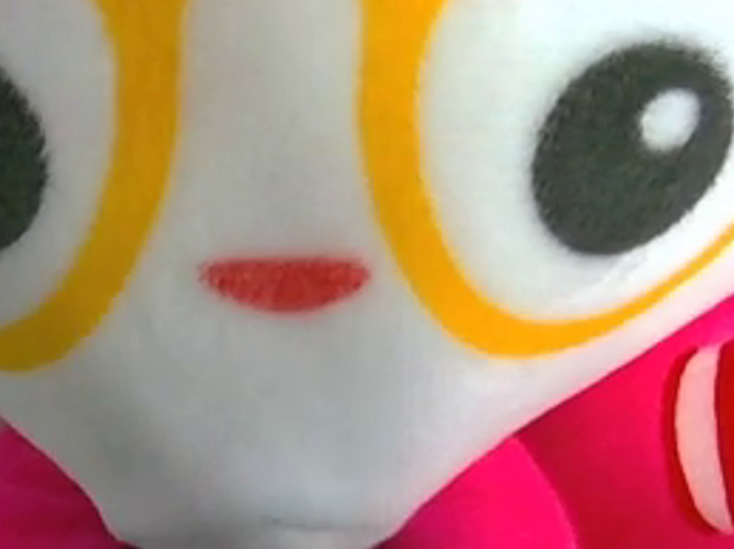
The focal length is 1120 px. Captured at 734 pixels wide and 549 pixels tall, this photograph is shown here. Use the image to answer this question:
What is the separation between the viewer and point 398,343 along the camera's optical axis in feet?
0.330

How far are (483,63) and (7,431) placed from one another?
71 mm

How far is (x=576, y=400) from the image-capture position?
0.176 m

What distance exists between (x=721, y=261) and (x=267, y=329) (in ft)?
0.150

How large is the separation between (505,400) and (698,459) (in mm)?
74

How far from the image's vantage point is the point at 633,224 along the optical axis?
0.334ft

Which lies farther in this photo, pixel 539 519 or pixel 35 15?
pixel 539 519

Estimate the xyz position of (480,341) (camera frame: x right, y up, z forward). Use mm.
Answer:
(10, -6, 102)

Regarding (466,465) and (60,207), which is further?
(466,465)

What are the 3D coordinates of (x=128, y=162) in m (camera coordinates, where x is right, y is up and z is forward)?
(-0.020, 0.009, 0.092)

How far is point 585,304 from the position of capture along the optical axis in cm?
10.4

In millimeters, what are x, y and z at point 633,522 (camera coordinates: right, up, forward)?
(39, -37, 165)

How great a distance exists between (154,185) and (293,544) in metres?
0.040

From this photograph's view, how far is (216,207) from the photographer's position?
0.094 m

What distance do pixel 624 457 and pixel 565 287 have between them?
76mm

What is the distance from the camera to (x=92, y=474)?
0.361ft

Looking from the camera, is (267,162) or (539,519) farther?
(539,519)

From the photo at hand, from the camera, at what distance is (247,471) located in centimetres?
10.5

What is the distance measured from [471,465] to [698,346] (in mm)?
66

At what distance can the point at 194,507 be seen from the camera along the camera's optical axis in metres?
0.108

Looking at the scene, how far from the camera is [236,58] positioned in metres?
0.088
